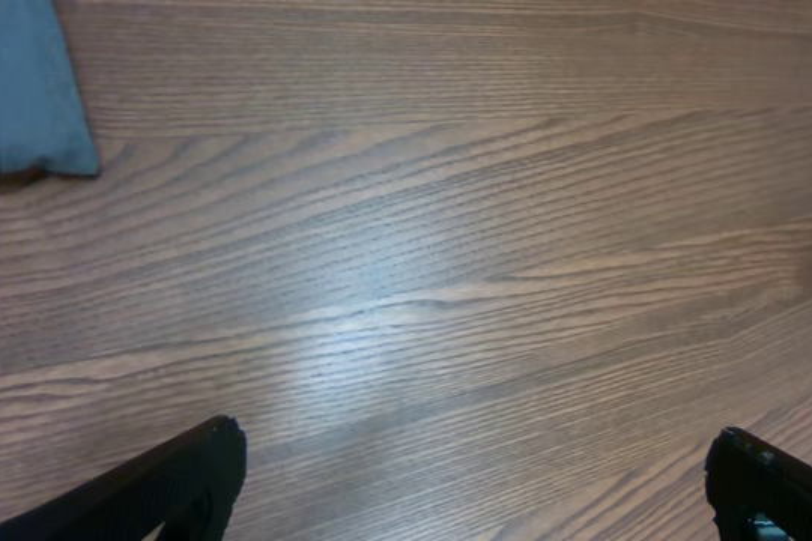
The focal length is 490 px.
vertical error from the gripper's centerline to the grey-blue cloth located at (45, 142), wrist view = Up: 24 millimetres
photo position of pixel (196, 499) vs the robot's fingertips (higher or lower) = Lower
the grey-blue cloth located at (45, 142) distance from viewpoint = 242 millimetres
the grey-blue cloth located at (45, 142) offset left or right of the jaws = Left: 217 millimetres
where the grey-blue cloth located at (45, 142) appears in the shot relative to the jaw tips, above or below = Above
